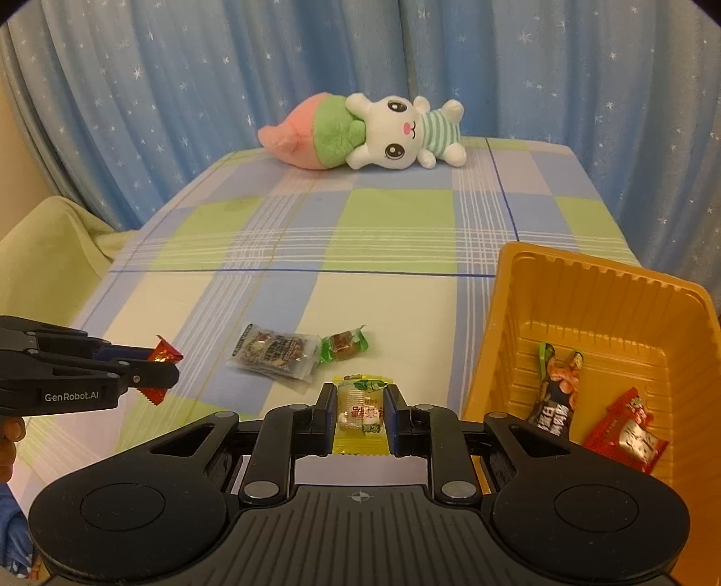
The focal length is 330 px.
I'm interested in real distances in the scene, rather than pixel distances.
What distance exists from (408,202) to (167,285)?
1.140ft

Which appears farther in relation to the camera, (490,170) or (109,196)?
(109,196)

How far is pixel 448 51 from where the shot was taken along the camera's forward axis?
528 mm

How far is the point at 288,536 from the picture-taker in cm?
4.5

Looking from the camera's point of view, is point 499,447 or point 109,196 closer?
point 499,447

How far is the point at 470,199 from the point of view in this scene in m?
0.420

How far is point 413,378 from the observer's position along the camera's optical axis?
0.872 feet

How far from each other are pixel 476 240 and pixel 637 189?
64.9 centimetres

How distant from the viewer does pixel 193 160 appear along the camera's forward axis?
858mm

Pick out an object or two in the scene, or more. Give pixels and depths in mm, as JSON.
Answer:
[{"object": "yellow candy", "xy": [362, 413], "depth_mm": 125}]

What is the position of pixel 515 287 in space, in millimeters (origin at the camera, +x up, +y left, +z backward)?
(20, -125, -250)

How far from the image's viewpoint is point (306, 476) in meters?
0.225

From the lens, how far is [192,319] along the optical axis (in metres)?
0.359

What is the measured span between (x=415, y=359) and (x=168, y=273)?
371mm

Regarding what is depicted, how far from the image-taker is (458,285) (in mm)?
323

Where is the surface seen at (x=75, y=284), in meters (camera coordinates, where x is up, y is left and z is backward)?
(0.111, 1.111, -0.975)

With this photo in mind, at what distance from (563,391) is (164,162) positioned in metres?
1.116

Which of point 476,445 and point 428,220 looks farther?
point 428,220
